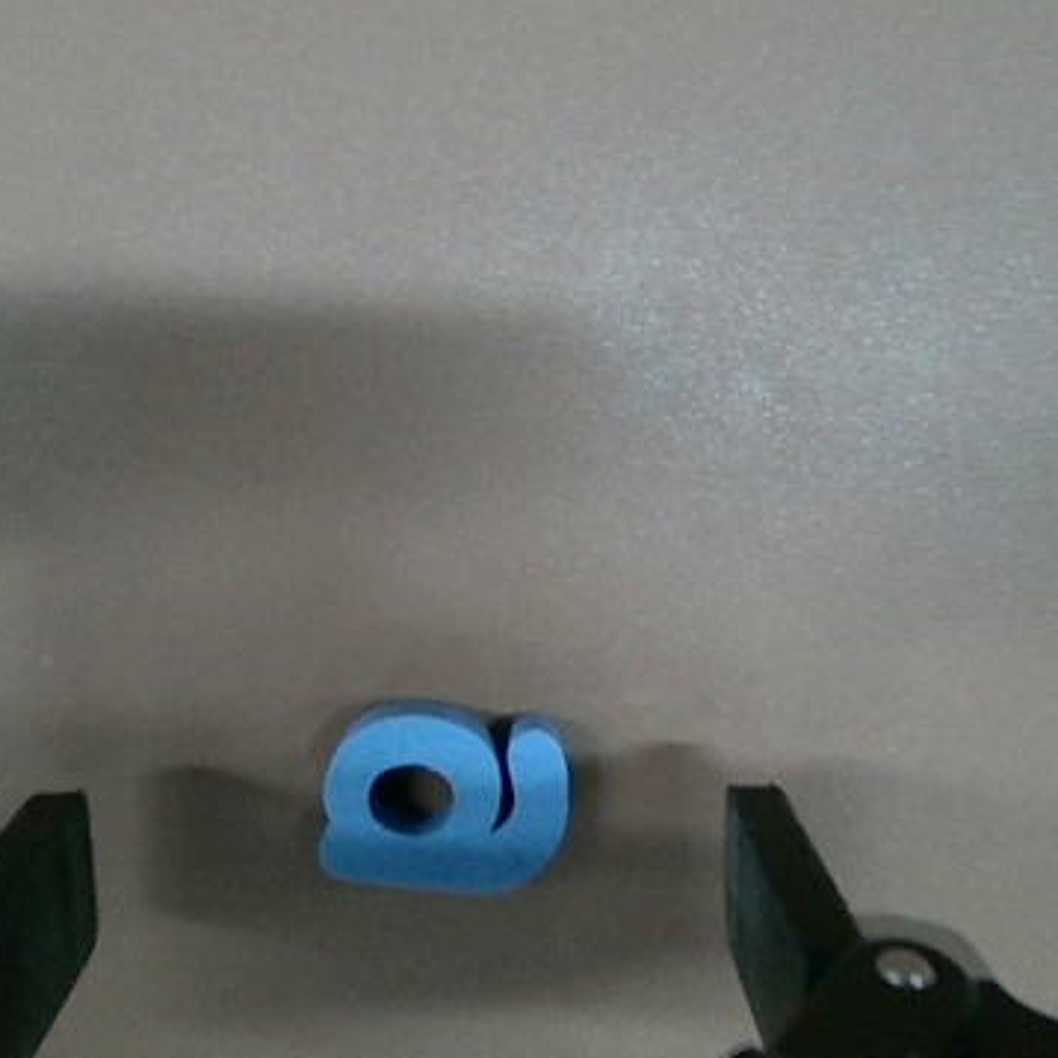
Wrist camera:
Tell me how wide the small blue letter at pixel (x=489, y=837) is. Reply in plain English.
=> Approximately 3.3 cm.
